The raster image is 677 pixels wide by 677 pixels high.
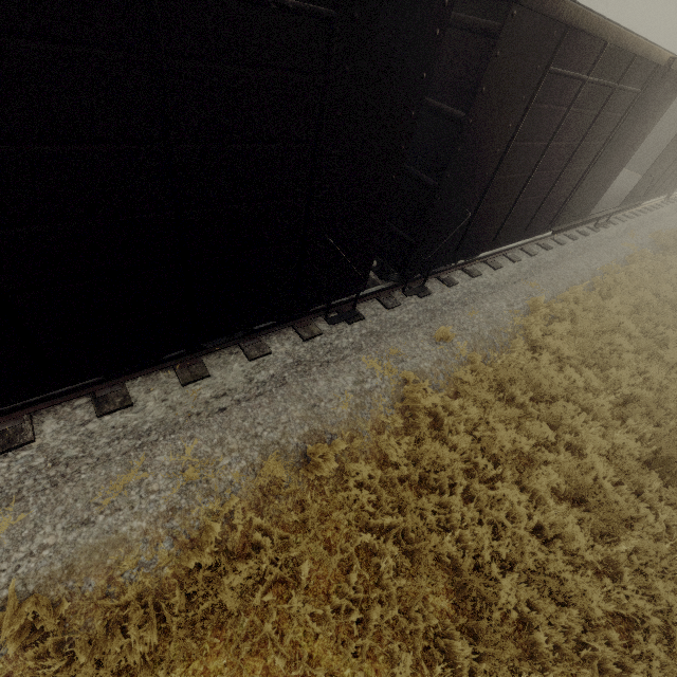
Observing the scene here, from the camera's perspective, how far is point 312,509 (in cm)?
428

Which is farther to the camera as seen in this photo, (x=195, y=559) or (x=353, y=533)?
(x=353, y=533)

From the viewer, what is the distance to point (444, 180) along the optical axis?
4.78 m

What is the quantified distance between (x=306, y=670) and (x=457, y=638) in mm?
1709

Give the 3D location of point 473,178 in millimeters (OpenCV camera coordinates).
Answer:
(2059, -2447, 5168)

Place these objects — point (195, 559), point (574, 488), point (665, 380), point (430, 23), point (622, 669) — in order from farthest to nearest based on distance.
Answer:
point (665, 380)
point (574, 488)
point (622, 669)
point (195, 559)
point (430, 23)

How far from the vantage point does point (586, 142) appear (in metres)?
6.72

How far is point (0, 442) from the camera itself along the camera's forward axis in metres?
3.85

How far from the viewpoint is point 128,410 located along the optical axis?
4469 millimetres

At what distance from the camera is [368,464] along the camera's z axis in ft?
16.1

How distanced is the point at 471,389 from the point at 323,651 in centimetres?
453

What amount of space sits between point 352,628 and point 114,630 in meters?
2.49

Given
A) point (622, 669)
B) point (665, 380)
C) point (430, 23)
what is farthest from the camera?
point (665, 380)

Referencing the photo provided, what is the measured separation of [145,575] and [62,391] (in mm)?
2417

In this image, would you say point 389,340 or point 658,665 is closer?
point 658,665

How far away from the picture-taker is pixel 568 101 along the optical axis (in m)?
5.34

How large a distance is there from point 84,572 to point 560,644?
212 inches

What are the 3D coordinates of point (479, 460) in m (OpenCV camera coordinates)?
(2.25, 1.94, 5.38)

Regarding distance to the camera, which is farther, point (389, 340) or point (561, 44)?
point (389, 340)

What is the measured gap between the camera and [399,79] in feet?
10.8

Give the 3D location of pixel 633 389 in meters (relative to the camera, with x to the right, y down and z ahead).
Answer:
(6.42, 1.12, 7.38)

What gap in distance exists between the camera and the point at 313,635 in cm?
362

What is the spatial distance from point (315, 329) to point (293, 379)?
1.10 meters
